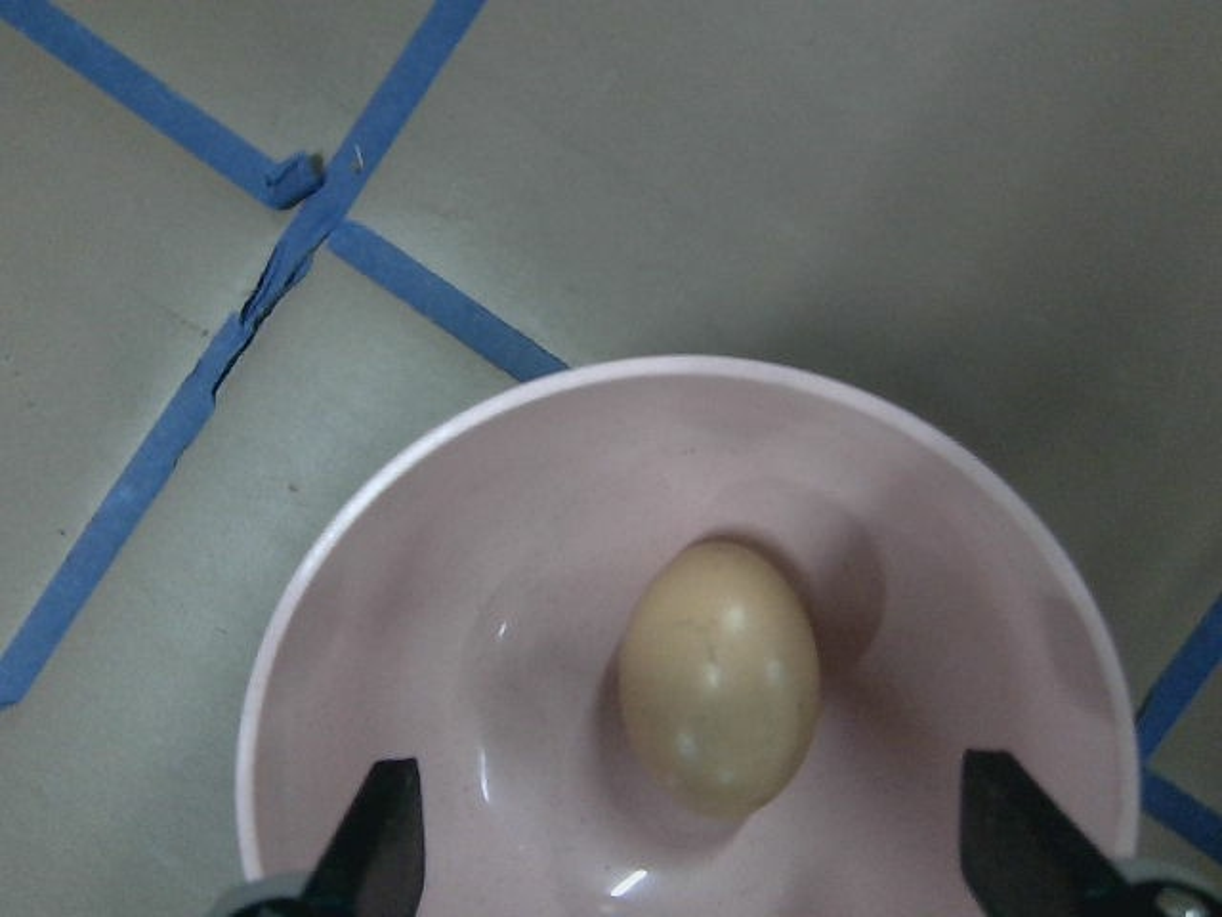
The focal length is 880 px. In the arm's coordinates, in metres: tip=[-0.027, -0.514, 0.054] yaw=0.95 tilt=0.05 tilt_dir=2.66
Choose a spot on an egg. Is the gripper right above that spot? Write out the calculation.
Egg: at (718, 673)
Going straight down, the gripper lands at: (678, 742)
Offset right in the picture ≈ 0.007 m
Offset up in the picture ≈ 0.014 m
Picture right, in the arm's axes = (cos(yaw), sin(yaw)) = (cos(0.95), sin(0.95)) = (0.582, 0.813)
Picture up, in the arm's axes = (-sin(yaw), cos(yaw)) = (-0.813, 0.582)
Move = offset right × picture right + offset up × picture up = 0.007 × (0.582, 0.813) + 0.014 × (-0.813, 0.582) = (-0.007, 0.014) m
Goal = tip + move = (-0.027, -0.514) + (-0.007, 0.014) = (-0.034, -0.500) m
Distance to move = √((-0.007)² + 0.014²) = 0.016 m
Lined up (within 0.02 m)? 0.016 < 0.02, so yes
